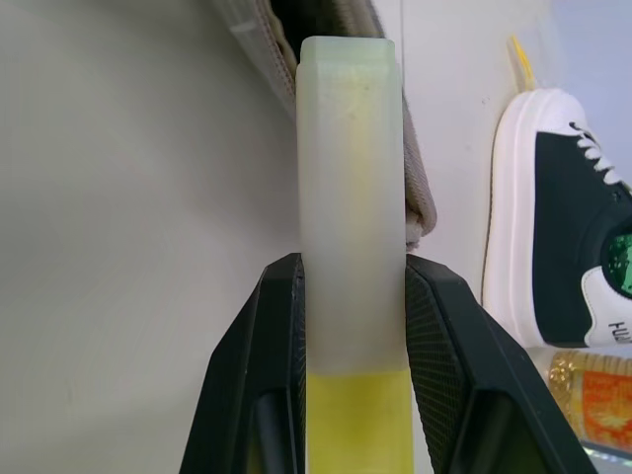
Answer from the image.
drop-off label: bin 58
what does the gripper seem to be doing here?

Picking up or moving an object

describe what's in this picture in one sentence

A black two-fingered gripper holds an upright object with a pale translucent top and a yellow bottom over a white surface, with a greyish fabric item, a dark green and white sneaker-shaped item and a container with an orange label nearby.

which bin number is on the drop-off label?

Bin 58

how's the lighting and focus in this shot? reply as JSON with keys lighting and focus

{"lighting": "fairly even, with soft shadows", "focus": "somewhat soft"}

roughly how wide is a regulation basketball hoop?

A regulation basketball hoop is about 46 cm (18 inches) across on the inside.

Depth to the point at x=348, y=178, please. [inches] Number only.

3.6

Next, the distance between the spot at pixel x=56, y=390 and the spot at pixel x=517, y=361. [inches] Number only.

4.9

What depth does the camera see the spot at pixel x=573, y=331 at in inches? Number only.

11.4

